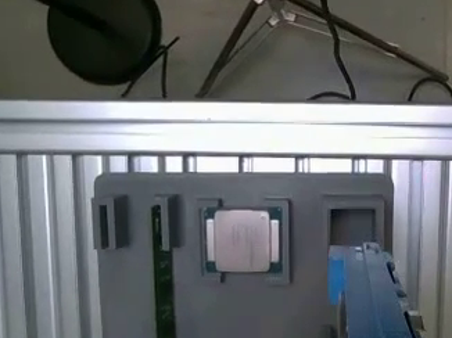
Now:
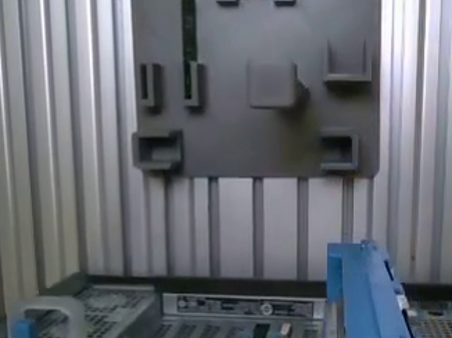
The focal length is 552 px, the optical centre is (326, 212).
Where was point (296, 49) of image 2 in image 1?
[291, 334]
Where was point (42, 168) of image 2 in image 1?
out of view
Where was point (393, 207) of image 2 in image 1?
out of view
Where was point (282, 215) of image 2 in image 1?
out of view
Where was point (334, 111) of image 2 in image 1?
out of view
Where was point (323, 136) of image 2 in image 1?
out of view
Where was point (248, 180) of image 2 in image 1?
out of view
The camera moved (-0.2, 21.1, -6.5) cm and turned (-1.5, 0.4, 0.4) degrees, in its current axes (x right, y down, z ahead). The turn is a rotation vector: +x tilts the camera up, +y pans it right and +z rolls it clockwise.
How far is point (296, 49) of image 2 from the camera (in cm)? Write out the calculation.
In image 1: (291, 334)
Lens distortion: small
With the camera's turn undone = (291, 334) rotated by (1.5, -0.4, -0.4) degrees = (288, 319)
Disparity in y = 319 - 49 = 270 px
Pixels from centre = 319 - 212 = 107 px
Depth = (focal length × move down - pixels from centre × move ahead) / disparity = (552 × 21.1 - 107 × (-6.5)) / 270 = (11647.2 - (-695.5)) / 270 = 12342.7 / 270 = 45.7 cm
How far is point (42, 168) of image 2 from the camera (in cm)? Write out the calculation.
In image 1: out of view, so can't triangulate
Estimated depth ≈ 47.3 cm
